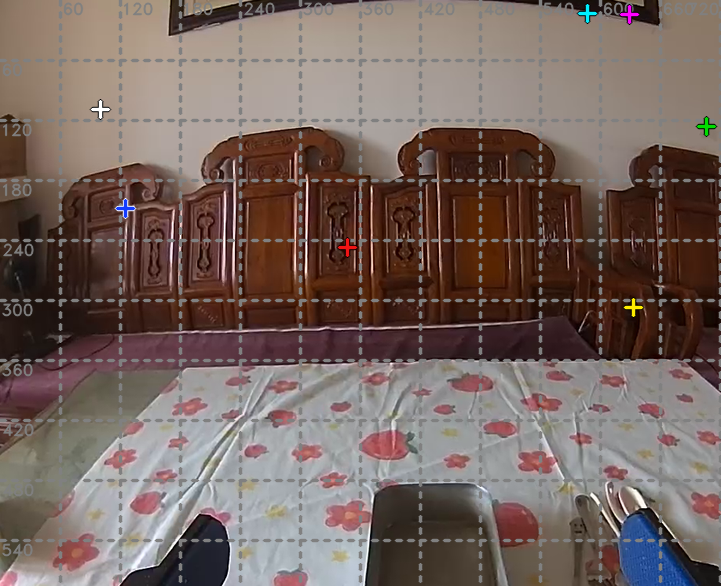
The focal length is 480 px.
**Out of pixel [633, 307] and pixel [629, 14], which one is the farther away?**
Pixel [629, 14]

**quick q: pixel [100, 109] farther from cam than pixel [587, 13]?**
Yes

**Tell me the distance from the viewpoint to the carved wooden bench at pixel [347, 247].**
1.61 m

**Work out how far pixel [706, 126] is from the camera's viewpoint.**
1.40 m

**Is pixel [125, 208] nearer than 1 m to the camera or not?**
No

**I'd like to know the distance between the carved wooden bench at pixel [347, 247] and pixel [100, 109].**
1.23 m

